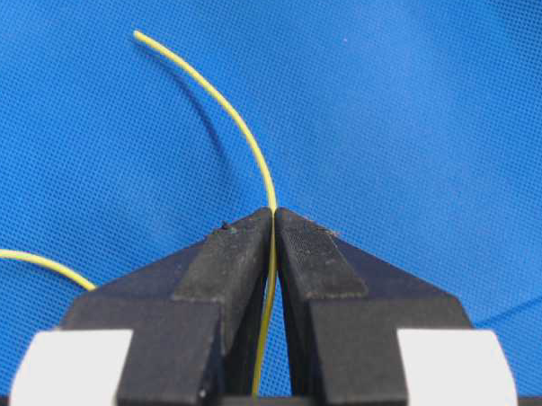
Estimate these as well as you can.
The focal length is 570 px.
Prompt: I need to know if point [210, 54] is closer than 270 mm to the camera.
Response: yes

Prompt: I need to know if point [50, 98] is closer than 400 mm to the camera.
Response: yes

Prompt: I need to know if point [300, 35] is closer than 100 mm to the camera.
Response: no

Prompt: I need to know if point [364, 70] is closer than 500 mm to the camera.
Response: yes

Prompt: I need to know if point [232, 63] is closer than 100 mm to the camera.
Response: no

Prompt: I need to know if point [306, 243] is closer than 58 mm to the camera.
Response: no

